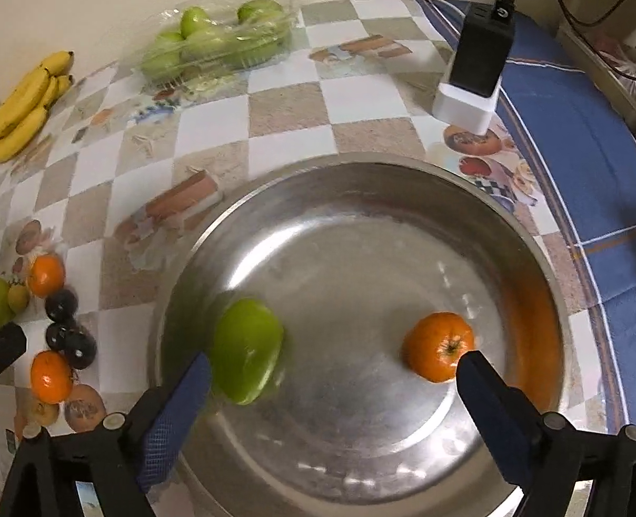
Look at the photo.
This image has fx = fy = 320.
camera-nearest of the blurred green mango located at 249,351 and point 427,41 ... blurred green mango located at 249,351
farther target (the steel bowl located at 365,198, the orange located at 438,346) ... steel bowl
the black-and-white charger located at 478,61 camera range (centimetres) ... 17.9
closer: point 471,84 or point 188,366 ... point 188,366
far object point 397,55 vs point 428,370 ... point 397,55
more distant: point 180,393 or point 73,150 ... point 73,150
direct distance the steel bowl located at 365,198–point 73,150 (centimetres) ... 32.8
